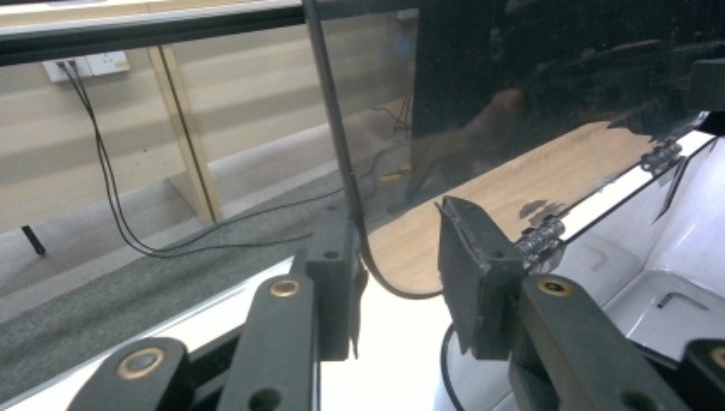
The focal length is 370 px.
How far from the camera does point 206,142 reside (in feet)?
4.047

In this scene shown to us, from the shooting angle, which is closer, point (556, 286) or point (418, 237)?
point (556, 286)

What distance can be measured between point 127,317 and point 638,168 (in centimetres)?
123.3

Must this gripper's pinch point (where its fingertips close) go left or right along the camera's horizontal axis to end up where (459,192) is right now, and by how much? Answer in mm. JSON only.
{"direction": "right", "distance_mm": 24}

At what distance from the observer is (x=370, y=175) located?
98 mm

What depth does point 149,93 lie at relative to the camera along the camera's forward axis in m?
1.043

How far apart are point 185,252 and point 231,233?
16.3 centimetres

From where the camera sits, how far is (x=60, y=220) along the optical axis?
4.601 feet

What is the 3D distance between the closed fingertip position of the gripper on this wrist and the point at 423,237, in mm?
12

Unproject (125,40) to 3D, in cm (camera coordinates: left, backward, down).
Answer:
(43.0, -66.5, -29.9)

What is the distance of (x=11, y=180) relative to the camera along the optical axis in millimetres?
929

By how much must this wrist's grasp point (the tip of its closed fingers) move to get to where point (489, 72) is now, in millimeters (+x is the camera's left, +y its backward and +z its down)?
(-31, -5, -50)

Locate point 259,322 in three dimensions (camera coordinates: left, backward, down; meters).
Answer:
(0.018, -0.064, 0.020)

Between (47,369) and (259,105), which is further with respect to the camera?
(259,105)

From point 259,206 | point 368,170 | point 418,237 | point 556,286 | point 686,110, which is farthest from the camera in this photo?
point 259,206

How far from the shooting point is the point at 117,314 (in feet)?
3.478

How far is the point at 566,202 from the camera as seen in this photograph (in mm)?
162

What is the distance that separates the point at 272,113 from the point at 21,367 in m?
1.000

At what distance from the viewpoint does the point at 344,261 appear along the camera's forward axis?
0.080 meters

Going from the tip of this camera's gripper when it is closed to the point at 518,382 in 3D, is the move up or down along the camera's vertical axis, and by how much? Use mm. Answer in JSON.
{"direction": "down", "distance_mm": 27}

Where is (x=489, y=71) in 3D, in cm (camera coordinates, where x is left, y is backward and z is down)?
(-4.0, -11.8, -4.3)

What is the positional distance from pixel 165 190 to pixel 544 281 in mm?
1712

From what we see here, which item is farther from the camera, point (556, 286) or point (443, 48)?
point (443, 48)

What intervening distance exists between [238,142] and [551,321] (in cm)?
135.5

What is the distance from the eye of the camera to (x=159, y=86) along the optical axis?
1.055 m

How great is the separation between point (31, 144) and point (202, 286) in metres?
0.565

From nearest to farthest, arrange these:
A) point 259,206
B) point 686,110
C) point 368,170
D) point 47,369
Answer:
point 368,170 < point 686,110 < point 47,369 < point 259,206
